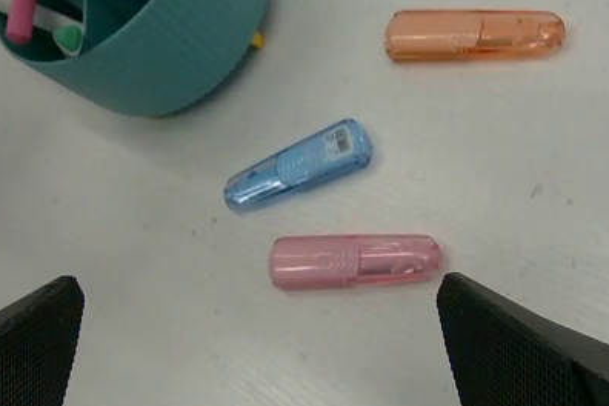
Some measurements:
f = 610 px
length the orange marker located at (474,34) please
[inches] 3.3
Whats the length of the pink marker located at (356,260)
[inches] 3.3
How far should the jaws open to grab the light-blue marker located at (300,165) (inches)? 1.0
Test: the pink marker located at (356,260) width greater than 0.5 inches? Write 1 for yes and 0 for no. 1
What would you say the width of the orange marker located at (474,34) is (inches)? 1.0
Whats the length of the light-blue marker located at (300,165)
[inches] 3.4
